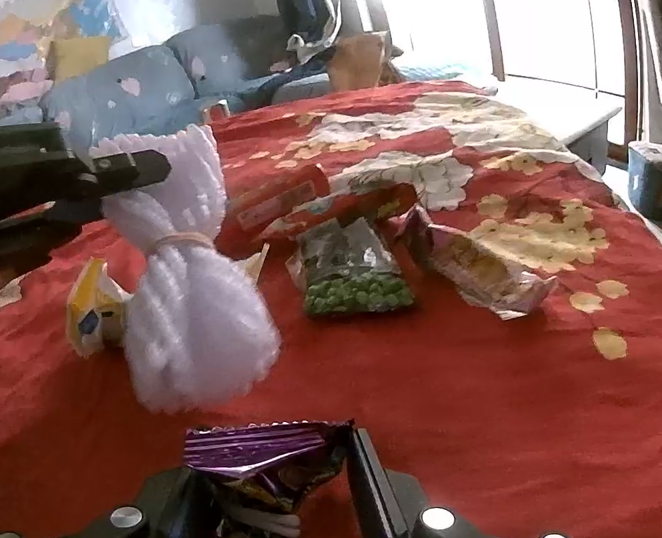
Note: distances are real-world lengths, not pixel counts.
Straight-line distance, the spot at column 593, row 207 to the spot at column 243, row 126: 47 cm.
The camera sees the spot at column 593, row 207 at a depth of 22 cm.
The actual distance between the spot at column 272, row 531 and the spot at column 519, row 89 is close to 163 cm.
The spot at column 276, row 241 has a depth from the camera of 24 cm.
